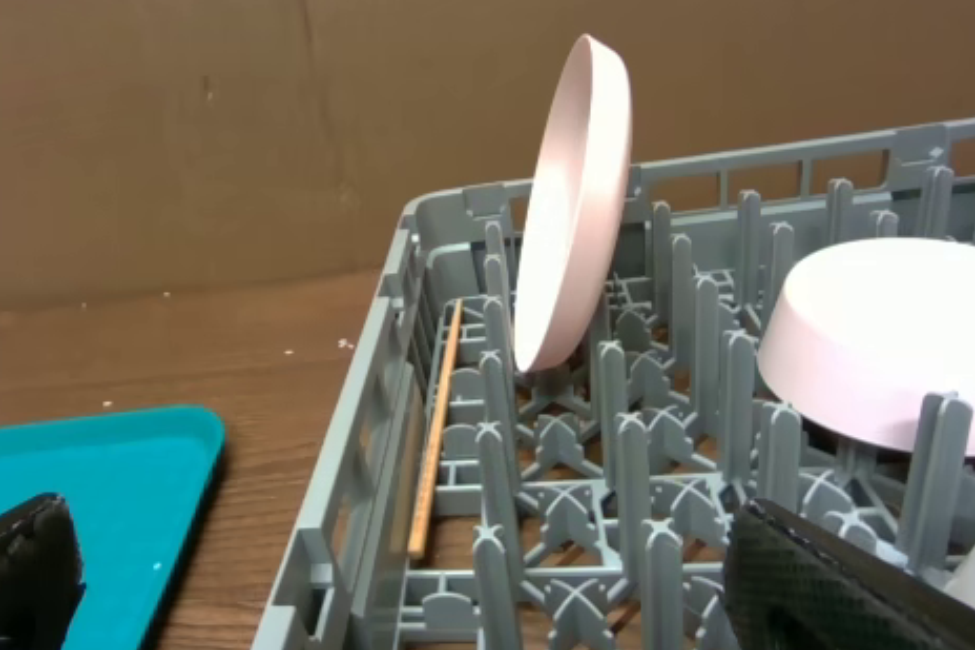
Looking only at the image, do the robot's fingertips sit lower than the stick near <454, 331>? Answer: yes
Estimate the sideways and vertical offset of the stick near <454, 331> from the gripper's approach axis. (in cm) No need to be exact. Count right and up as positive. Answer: [4, -15]
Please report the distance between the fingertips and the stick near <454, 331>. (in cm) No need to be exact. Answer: 38
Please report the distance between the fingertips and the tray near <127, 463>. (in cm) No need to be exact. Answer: 40
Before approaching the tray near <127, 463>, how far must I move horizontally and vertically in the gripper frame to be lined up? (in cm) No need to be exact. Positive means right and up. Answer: [-18, -22]
